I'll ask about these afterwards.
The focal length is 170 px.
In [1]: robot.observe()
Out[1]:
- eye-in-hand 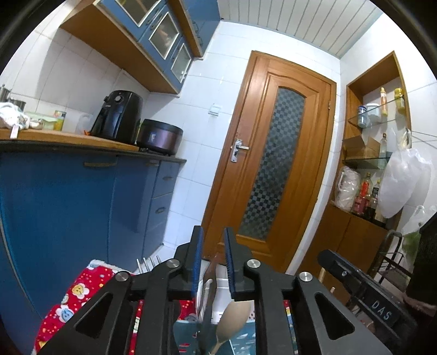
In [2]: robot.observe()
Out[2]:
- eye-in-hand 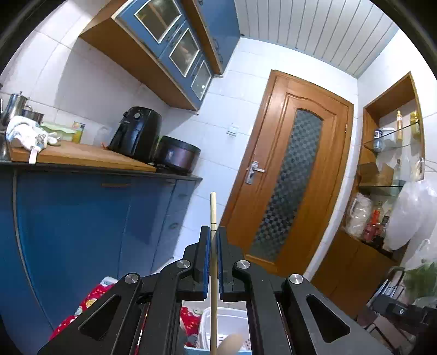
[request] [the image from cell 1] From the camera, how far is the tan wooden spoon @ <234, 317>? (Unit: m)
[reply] I'd say 0.12m.
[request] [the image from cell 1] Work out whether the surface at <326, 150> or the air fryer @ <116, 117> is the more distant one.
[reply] The surface at <326, 150> is deeper.
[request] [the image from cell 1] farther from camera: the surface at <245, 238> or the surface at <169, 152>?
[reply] The surface at <245, 238> is more distant.
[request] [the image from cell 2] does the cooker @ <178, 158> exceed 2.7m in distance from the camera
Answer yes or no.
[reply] No.
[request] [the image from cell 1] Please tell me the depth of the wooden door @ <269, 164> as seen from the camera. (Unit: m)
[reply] Close to 1.25m.
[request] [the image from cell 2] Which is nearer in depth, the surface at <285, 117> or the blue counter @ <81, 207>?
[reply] It's the blue counter @ <81, 207>.
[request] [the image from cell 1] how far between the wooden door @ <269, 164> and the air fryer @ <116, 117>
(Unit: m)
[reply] 1.09m or so.
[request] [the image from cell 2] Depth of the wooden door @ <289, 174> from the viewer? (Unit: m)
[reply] 1.22m from the camera.
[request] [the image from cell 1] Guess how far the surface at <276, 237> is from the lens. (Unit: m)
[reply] I'd estimate 1.30m.
